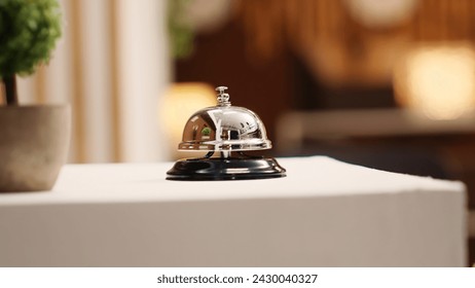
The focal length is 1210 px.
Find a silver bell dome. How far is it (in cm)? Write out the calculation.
Position in the image: (224, 129)
Opposite edges: (184, 129), (264, 129)
Apparent size = 264 - 184 = 80 px
Real size ≈ 5.8 cm
Depth = focal length * real size / apparent size = 1210 * 5.8 / 80 = 87.7 cm
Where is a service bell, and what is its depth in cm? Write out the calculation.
Position in the image: (224, 145)
Opposite edges: (179, 144), (271, 146)
Apparent size = sqrt((271 - 179)^2 + (146 - 144)^2) = 92 px
Real size ≈ 6.6 cm
Depth = focal length * real size / apparent size = 1210 * 6.6 / 92 = 86.8 cm
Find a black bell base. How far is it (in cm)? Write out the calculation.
Position in the image: (225, 169)
Opposite edges: (167, 172), (284, 169)
Apparent size = sqrt((284 - 167)^2 + (172 - 169)^2) = 117 px
Real size ≈ 8.4 cm
Depth = focal length * real size / apparent size = 1210 * 8.4 / 117 = 86.9 cm
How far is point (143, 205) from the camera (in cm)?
76.1
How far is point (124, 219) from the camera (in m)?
0.761
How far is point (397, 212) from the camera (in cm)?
77.4
